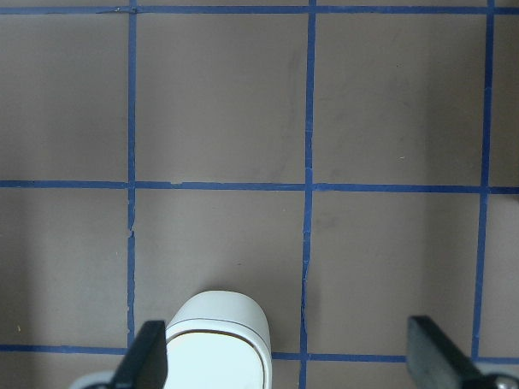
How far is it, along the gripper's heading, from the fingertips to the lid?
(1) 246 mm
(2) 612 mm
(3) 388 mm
(1) 246 mm
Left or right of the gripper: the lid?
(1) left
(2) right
(1) left
